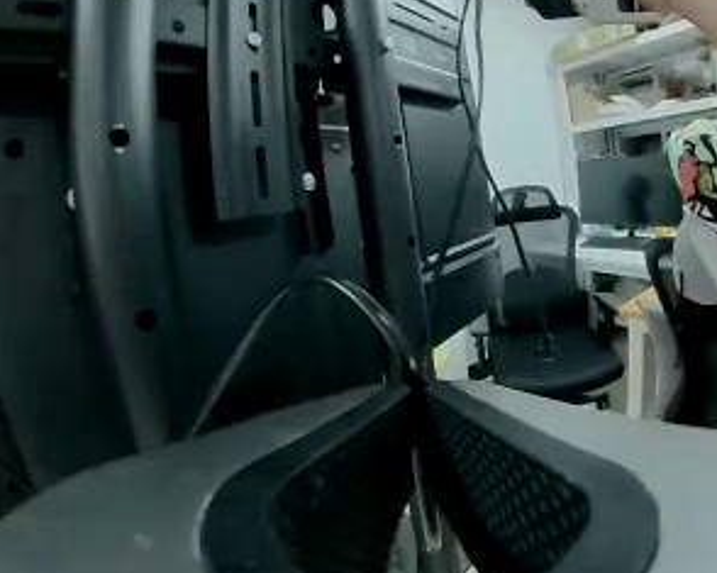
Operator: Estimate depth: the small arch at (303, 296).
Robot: roughly 14.8 inches
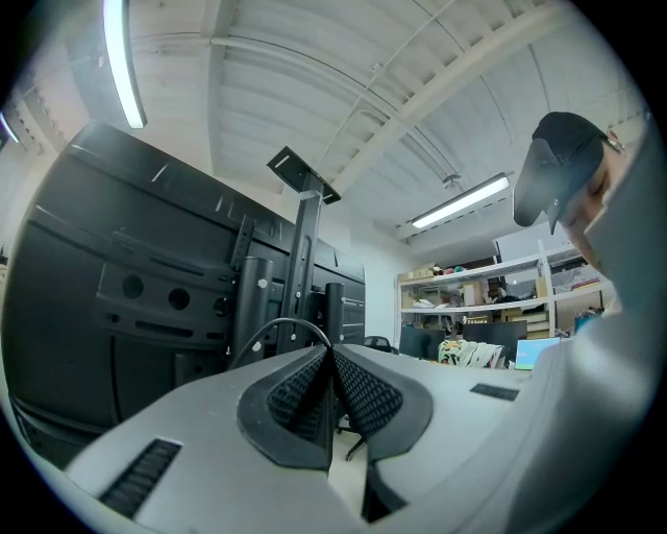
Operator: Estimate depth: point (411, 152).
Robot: roughly 55.1 inches
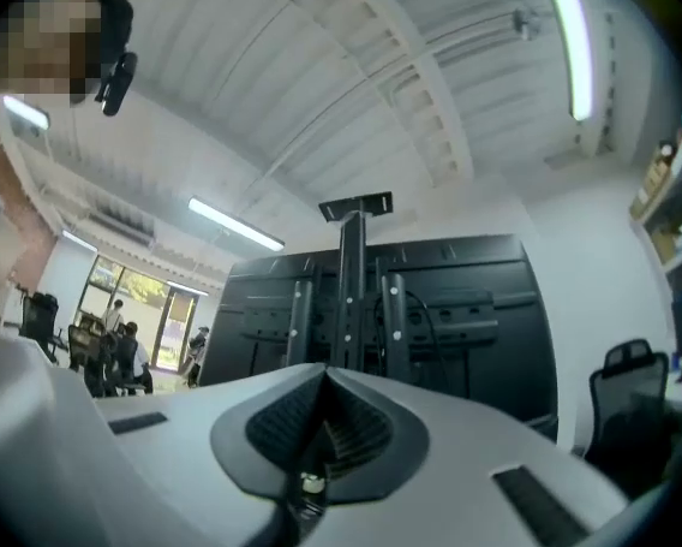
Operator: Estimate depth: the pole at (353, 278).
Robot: roughly 18.1 inches
